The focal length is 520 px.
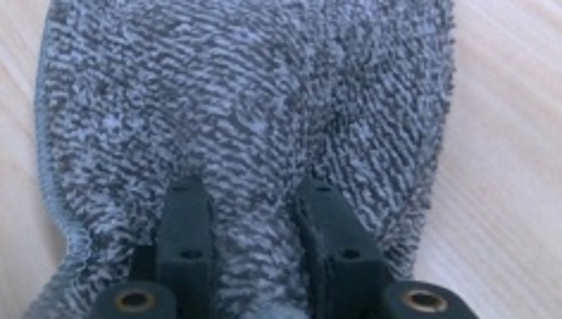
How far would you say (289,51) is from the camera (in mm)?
99

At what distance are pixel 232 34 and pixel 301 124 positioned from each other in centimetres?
2.2

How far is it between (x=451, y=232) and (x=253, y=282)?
0.212 ft

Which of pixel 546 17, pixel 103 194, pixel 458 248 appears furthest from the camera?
pixel 546 17

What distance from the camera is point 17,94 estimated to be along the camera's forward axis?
0.13 meters

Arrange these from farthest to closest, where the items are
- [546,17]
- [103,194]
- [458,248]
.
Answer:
[546,17]
[458,248]
[103,194]

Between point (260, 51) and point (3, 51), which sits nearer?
point (260, 51)

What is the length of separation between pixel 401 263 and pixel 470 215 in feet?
0.12

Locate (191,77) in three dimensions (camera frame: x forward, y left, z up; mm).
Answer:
(93, 16, 15)

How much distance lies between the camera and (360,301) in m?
0.07

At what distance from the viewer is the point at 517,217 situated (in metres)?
0.13

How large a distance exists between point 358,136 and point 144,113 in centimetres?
4.0

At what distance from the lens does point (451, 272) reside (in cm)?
12.1

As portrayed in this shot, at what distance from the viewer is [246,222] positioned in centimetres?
8.4

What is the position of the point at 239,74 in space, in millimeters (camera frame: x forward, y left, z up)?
(94, 8, 15)

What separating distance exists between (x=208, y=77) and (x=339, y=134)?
0.088ft

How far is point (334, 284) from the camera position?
0.07m

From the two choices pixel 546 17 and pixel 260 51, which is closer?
pixel 260 51

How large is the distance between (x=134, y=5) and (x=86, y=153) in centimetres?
3.2

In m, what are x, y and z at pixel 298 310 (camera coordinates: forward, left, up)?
(0.076, -0.002, -0.022)

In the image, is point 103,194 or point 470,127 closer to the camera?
point 103,194

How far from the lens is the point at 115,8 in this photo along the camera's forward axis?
0.331 ft

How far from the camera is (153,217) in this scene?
0.09 metres
